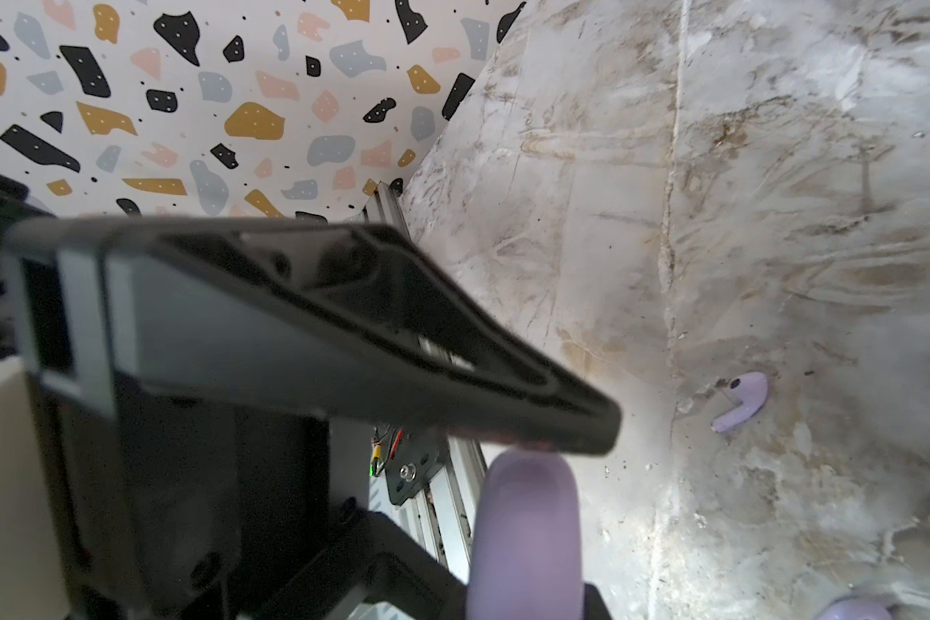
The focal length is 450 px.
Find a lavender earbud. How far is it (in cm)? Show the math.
Position in the image: (749, 386)
Edge pixels: (731, 428), (756, 372)
Apparent span = sqrt((756 - 731)^2 + (428 - 372)^2) = 61 px
True span: about 2.7 cm
Depth = focal length * true span / apparent span = 450 * 2.7 / 61 = 19.9 cm
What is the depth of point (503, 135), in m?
0.432
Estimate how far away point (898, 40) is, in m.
0.212
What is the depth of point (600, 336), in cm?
28.3
